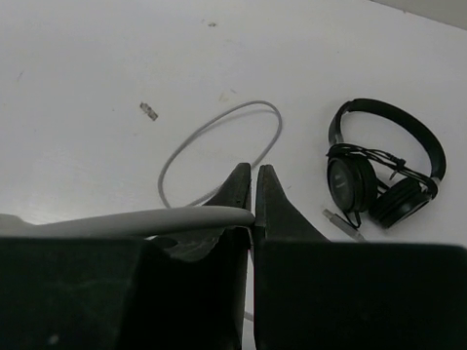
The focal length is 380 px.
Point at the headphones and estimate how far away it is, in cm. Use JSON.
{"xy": [357, 190], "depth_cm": 42.3}
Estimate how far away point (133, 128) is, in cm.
48.2
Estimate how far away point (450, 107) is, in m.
0.562
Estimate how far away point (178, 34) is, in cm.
55.4
